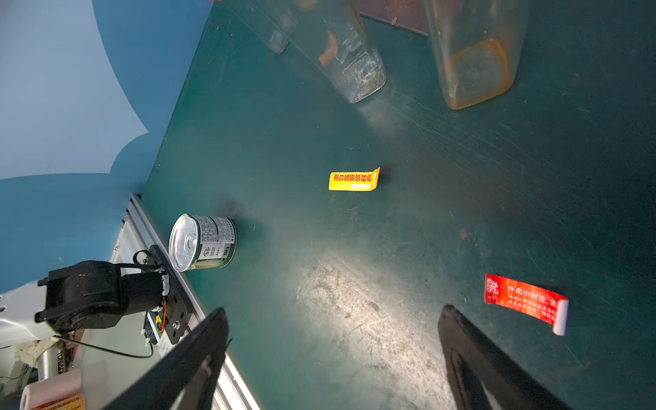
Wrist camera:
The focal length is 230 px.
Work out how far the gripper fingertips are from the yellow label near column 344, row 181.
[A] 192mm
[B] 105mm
[A]

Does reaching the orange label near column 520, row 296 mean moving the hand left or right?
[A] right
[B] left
[A]

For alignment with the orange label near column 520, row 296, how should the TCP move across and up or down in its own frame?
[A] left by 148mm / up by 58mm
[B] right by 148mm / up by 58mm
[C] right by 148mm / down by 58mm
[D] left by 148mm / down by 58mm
[C]

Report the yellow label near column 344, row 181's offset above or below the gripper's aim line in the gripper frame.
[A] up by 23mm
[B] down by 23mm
[B]

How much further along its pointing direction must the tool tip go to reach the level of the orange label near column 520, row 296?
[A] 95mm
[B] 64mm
[B]

